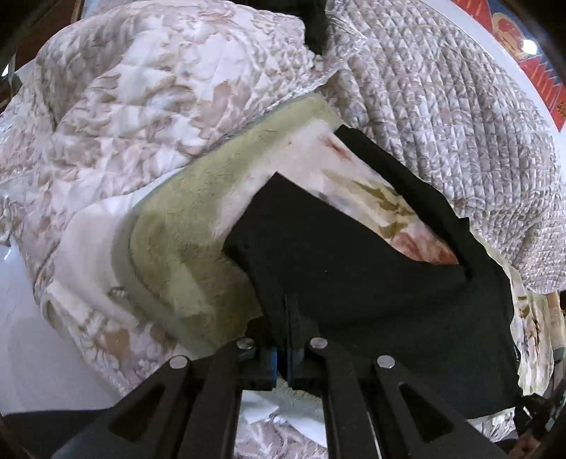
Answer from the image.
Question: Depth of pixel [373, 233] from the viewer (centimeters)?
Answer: 20.5 cm

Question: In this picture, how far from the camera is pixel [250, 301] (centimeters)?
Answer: 12.8 cm

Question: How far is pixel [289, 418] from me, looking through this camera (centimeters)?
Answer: 9.8 cm

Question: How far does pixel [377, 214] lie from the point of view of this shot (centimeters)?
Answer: 24.9 cm

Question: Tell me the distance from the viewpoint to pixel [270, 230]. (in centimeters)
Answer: 15.9 cm

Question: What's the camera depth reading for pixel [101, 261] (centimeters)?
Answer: 10.4 cm

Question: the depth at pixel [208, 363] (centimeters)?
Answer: 7.0 cm

